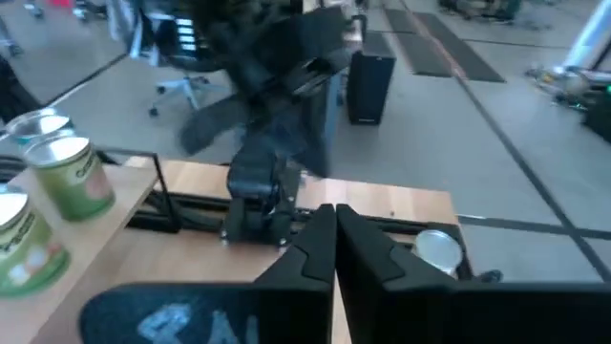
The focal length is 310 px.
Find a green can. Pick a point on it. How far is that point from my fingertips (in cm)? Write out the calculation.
Where the fingertips would meet: pixel (334, 222), depth ≈ 10.9 cm
Green can: pixel (62, 159), depth ≈ 35.0 cm
Ahead = object depth − fingertip depth = 35.0 − 10.9 = 24.1 cm
Right of the fingertips ≈ -28.9 cm
Down from the fingertips ≈ -3.1 cm
Total distance = √(ahead² + right² + down²) = √(24.1² + (-28.9)² + (-3.1)²) = 37.8 cm
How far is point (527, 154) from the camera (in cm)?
238.9
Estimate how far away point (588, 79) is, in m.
3.31
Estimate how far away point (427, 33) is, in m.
4.86
